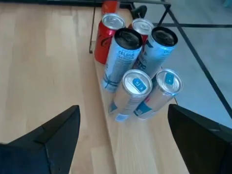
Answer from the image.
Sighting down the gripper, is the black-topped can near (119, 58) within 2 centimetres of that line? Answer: Yes.
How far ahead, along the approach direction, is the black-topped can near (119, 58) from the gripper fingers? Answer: About 0.20 metres.
